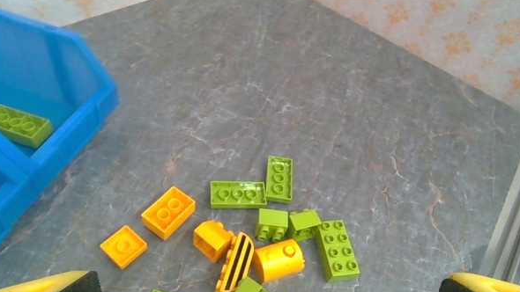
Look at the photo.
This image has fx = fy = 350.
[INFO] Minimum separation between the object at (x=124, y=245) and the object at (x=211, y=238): 4.5cm
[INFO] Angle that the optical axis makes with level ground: 47°
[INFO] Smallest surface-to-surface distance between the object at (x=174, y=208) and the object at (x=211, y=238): 1.8cm
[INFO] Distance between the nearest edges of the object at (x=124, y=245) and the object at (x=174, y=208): 1.1cm
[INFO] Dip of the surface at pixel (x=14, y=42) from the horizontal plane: 89°
